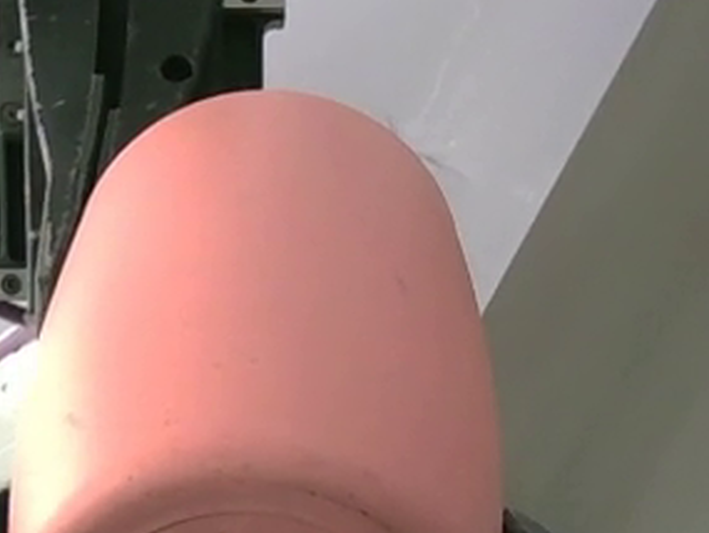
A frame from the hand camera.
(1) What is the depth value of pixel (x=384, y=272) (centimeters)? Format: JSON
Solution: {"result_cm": 12.6}
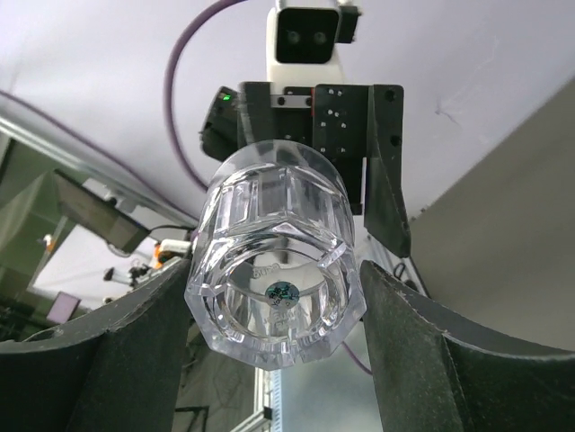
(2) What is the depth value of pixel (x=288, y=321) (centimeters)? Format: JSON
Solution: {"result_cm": 13.6}
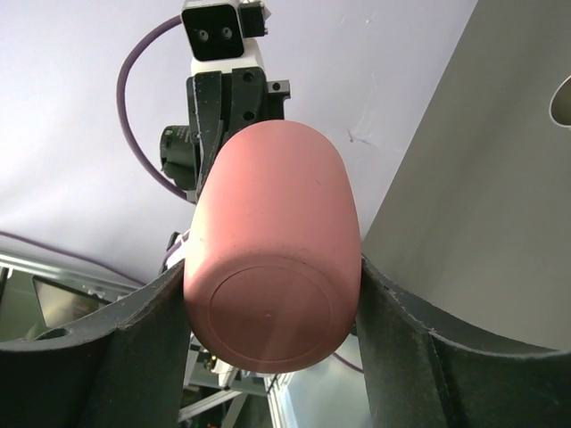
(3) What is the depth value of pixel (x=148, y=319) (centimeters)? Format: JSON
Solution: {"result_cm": 8.7}
